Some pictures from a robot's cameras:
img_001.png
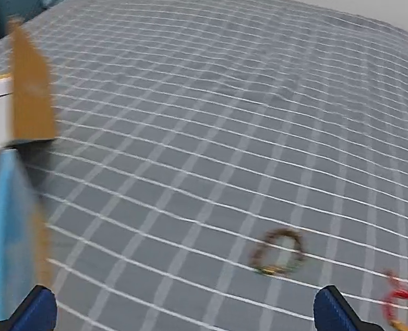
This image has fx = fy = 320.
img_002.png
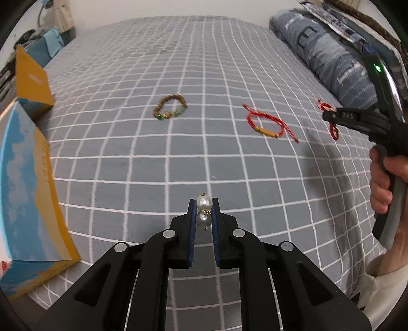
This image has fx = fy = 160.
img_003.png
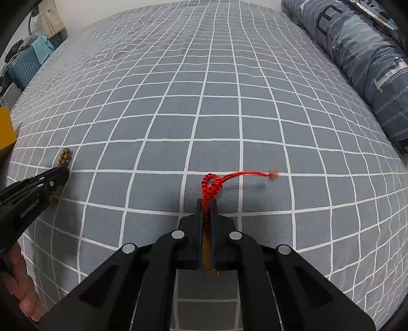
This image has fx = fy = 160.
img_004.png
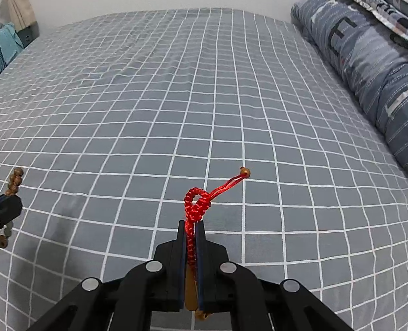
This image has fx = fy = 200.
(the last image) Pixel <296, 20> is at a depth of 70.9 cm.
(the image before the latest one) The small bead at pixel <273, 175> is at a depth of 13.9 cm.
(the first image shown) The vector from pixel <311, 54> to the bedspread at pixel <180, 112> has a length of 43.4 cm.
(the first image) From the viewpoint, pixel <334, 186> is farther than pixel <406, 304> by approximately 13.9 cm.
